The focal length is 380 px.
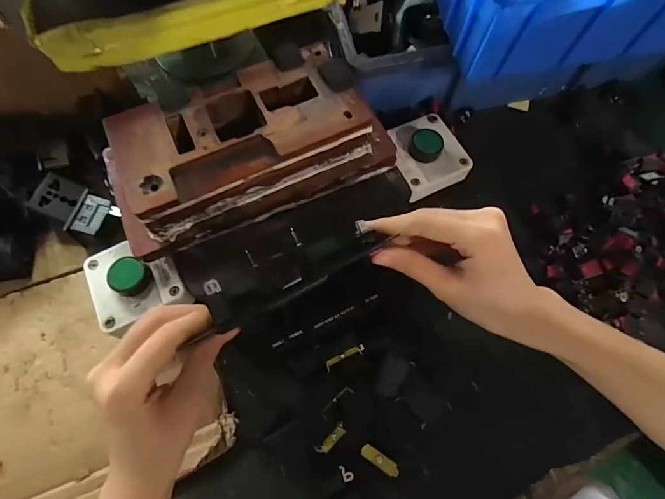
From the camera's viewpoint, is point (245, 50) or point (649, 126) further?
point (649, 126)

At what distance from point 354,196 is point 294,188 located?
4.9 centimetres

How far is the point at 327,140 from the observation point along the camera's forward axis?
27.6 cm

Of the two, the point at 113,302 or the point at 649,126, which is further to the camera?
the point at 649,126

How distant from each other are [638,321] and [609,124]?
21.9cm

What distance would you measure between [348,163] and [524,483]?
286mm

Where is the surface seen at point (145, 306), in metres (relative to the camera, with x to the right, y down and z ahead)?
(-0.143, 0.044, 0.294)

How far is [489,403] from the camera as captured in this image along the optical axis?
1.035 ft

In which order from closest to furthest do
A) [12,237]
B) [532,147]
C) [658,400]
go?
1. [658,400]
2. [12,237]
3. [532,147]

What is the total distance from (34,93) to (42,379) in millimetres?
260

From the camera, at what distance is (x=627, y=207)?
35.6cm

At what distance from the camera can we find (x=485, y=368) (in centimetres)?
32.1

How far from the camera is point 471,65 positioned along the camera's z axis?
30.0cm

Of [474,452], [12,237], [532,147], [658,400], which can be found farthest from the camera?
[532,147]

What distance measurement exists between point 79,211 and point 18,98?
13.5 centimetres

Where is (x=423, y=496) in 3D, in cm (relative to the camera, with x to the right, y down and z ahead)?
(7.0, 18.8, 29.3)

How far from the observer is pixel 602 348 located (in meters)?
0.26

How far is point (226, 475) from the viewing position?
0.29m

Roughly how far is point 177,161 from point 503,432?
32.6 centimetres

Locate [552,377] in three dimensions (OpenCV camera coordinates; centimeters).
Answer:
(18.0, 10.5, 31.4)

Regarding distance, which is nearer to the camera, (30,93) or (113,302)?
(113,302)

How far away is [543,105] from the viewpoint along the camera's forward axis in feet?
1.41

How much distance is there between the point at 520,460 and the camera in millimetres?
304
